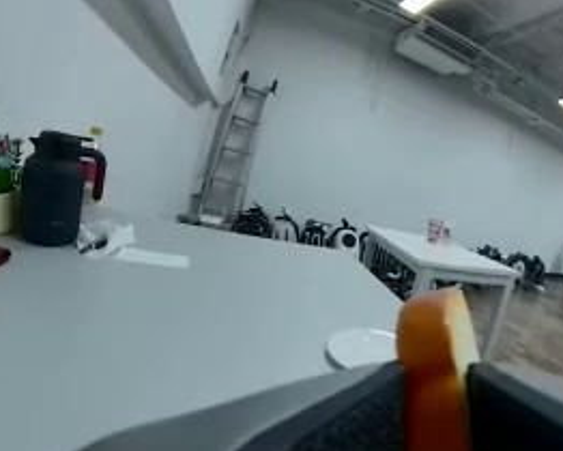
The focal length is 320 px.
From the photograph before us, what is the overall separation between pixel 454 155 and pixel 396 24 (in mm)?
1942

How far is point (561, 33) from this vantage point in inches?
96.80

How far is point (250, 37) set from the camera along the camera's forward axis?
3.56 metres

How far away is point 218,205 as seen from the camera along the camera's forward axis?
380.8cm

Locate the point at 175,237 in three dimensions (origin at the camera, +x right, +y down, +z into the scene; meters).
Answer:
(-0.289, 0.033, 0.944)

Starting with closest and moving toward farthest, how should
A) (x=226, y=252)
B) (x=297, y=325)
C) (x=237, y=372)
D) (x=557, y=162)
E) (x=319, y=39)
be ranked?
(x=237, y=372) → (x=297, y=325) → (x=226, y=252) → (x=319, y=39) → (x=557, y=162)

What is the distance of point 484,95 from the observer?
382.2 centimetres

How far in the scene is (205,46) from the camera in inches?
77.29

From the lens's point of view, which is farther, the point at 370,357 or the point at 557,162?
the point at 557,162

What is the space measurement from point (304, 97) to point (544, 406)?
396.3 centimetres

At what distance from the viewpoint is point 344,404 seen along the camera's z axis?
0.08 meters

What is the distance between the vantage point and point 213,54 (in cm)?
234.5

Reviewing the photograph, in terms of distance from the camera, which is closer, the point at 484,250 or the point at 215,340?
the point at 215,340

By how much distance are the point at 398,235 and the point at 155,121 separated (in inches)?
61.27

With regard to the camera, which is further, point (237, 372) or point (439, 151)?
point (439, 151)

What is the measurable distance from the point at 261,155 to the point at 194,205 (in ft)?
2.92

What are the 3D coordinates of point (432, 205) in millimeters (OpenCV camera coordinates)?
(1979, -266, 4002)

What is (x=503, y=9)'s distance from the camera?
8.197ft

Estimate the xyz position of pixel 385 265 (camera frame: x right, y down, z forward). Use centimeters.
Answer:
(106.6, 43.5, 332.0)

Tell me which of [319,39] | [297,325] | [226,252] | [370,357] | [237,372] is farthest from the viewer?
[319,39]

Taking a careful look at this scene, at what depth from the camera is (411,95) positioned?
12.435 feet

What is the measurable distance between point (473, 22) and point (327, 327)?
4.12 meters

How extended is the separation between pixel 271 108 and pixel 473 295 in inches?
123.15
